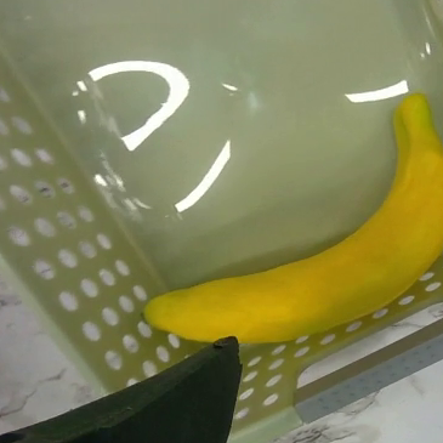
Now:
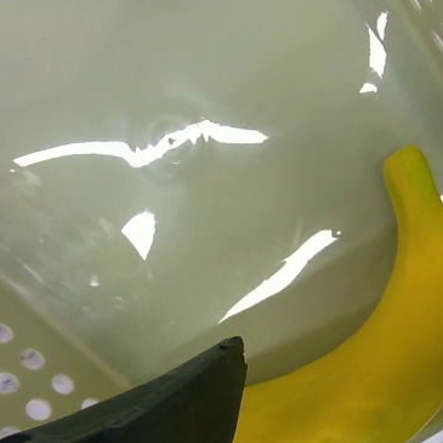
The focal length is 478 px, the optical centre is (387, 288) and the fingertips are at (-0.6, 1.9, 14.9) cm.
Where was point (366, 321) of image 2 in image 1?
[363, 225]
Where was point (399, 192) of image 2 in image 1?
[406, 123]
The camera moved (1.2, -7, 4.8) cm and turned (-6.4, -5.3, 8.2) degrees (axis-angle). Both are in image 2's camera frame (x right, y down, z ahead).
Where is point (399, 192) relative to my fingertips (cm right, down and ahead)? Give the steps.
In image 1: (406, 123)
Lens distortion: small
With the camera's turn undone = (406, 123) rotated by (6.4, 5.3, -8.2) degrees = (423, 55)
Disparity in y = 55 - 192 = -137 px
Pixels from centre = 55 - 288 = -233 px
Depth = (focal length · move down - pixels from centre · move ahead) / disparity = (478 · (-7) - (-233) · 4.8) / (-137) = (-3346 - (-1118.4)) / (-137) = -2227.6 / (-137) = 16.3 cm
Right of the camera = (x - centre x) · depth / focal length = (399 - 387) · 16.3 / 478 = 0.4 cm
Down from the camera = (y - centre y) · depth / focal length = (192 - 288) · 16.3 / 478 = -3.3 cm
From the fingertips = (right, down, depth) - fingertips = (0.4, -3.3, 16.3) - (-0.6, 1.9, 14.9) = (1.0, -5.2, 1.4) cm
Is that point where the fingertips would close? no
